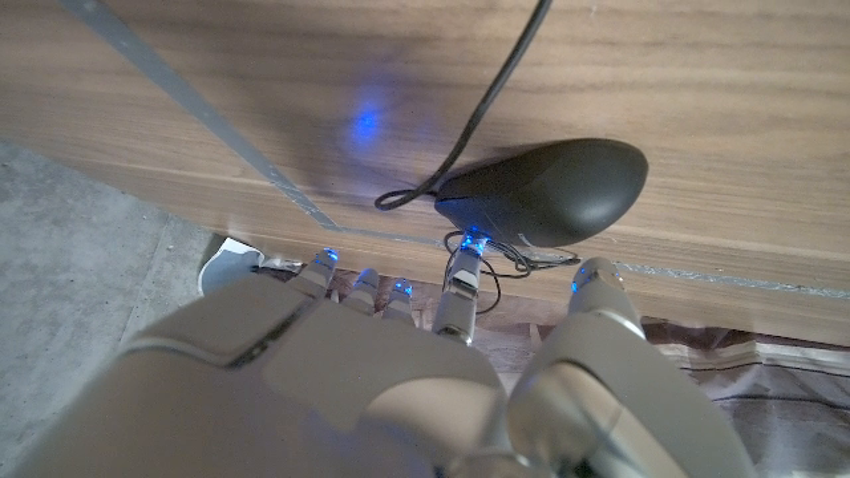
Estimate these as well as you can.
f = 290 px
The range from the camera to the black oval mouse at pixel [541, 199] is 13 cm.
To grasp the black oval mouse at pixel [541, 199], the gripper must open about 5 cm.
